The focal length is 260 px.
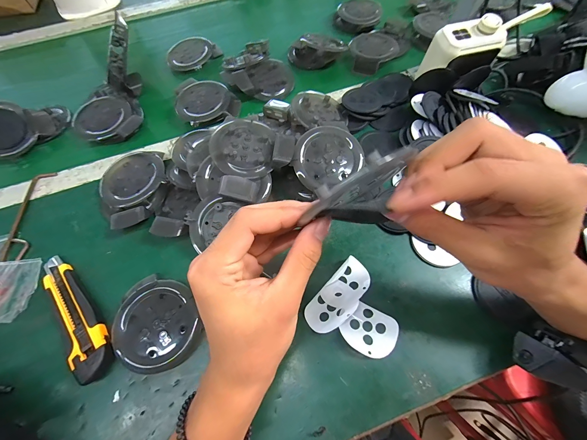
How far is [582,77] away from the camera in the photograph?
349 mm

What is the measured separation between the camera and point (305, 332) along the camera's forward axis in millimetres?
276

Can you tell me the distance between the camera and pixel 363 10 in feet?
1.660

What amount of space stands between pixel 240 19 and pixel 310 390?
0.884 m

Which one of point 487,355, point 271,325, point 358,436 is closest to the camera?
point 271,325

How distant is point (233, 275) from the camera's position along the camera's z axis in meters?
0.156

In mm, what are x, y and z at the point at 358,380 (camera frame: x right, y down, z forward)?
(64, 160, 254)

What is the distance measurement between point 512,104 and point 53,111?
75.8cm

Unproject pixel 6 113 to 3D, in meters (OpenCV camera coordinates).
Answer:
(-0.456, -0.169, 0.406)

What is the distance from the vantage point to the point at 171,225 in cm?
31.3

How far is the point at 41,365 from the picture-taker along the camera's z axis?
270 mm

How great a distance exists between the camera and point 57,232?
338mm

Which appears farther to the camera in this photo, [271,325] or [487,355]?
[487,355]

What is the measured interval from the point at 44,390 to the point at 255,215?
306mm

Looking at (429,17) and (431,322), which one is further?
(429,17)

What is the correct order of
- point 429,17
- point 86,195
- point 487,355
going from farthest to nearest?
1. point 429,17
2. point 86,195
3. point 487,355

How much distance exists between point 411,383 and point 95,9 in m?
0.915

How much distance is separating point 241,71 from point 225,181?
0.836 ft

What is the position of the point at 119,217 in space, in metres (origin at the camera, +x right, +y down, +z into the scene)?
(-0.218, -0.003, 0.322)

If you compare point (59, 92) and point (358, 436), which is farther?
point (59, 92)

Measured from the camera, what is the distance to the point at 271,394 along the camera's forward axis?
0.839 feet

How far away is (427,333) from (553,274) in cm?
15.0

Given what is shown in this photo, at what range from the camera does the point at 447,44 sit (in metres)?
0.349
